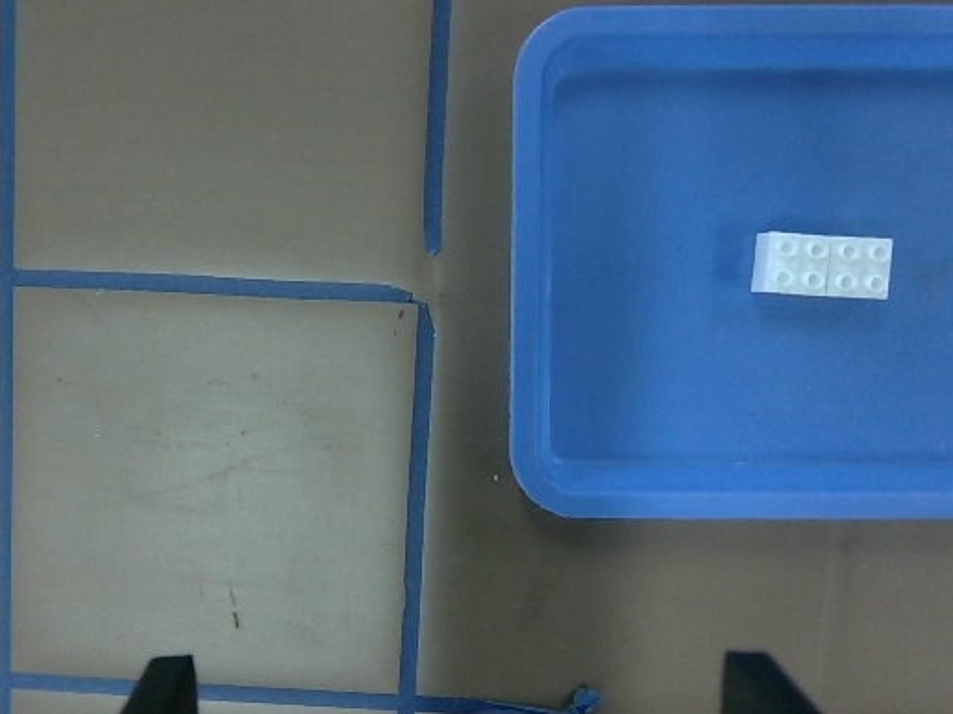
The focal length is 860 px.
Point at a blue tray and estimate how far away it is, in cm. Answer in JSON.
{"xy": [681, 130], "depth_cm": 46.8}
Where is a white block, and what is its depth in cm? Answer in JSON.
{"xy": [792, 263], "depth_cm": 45.3}
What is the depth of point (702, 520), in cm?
48.9
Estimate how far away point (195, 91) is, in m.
0.475
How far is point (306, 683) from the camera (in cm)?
50.6
